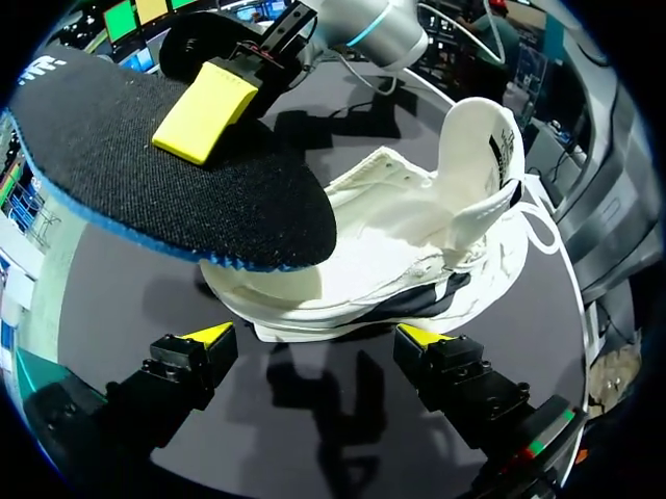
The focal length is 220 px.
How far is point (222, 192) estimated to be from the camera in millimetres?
62

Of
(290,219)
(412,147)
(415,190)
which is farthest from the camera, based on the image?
(412,147)

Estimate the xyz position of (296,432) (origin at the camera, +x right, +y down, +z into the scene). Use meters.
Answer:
(-0.025, 0.157, 0.138)

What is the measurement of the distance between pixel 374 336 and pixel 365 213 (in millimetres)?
105

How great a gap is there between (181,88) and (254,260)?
0.09 meters

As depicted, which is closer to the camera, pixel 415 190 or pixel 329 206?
pixel 329 206

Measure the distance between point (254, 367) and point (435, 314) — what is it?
0.16 m

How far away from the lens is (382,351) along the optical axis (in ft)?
0.56

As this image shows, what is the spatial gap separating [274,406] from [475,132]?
234 millimetres

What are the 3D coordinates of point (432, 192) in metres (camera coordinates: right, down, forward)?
(0.073, -0.038, 0.135)

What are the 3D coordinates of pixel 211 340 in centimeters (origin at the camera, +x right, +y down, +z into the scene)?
(-4.9, 3.9, 7.9)

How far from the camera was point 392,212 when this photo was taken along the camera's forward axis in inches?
6.35

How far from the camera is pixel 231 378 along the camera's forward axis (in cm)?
16.3

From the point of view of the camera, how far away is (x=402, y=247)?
190 mm

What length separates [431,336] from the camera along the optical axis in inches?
3.47

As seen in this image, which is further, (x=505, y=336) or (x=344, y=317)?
(x=505, y=336)

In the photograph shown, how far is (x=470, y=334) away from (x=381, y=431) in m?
0.12

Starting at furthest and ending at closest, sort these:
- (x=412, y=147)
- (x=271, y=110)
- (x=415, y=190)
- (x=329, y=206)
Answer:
(x=271, y=110)
(x=412, y=147)
(x=415, y=190)
(x=329, y=206)

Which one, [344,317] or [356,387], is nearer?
[344,317]

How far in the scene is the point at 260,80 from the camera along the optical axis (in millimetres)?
73

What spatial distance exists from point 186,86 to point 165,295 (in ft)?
0.75

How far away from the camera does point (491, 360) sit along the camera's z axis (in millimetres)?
152

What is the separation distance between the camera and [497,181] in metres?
0.07
